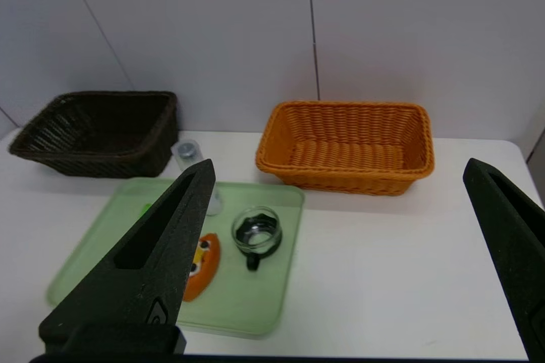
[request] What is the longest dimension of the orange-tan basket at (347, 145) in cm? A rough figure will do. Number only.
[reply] 29
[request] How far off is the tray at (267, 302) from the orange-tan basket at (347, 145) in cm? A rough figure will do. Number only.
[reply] 35
